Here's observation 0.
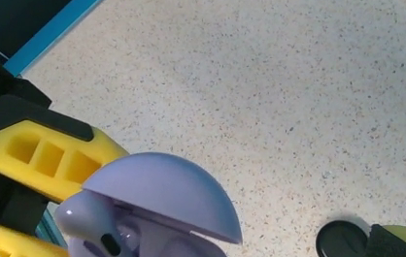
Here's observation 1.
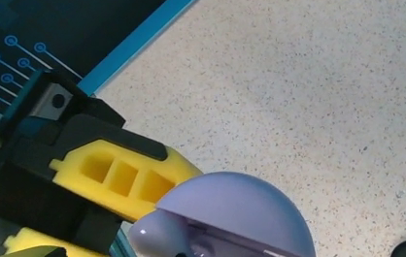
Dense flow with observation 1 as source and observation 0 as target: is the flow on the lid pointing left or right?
Left
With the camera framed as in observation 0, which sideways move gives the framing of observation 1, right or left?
Left
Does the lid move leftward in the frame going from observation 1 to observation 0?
Yes
